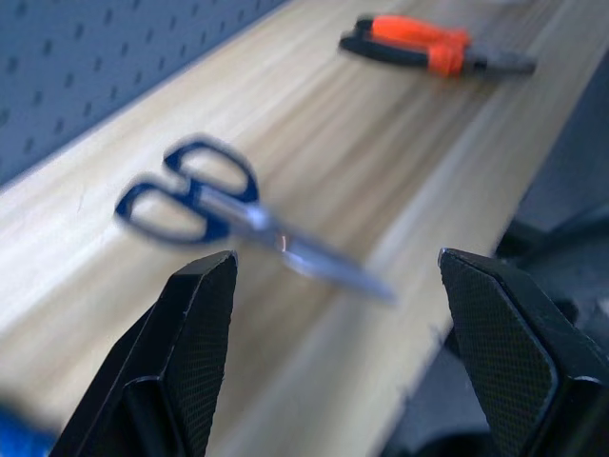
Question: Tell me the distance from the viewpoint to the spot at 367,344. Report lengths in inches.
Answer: I'd estimate 7.4 in.

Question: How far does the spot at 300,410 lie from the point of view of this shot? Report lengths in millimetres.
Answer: I'd estimate 173 mm.

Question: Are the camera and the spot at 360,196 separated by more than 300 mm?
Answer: No.

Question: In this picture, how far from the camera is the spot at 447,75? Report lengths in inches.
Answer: 12.0 in or so.

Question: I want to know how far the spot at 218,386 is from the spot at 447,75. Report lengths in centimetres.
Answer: About 30.6 cm apart.

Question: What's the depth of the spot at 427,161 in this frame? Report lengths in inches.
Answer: Estimated at 10.0 in.

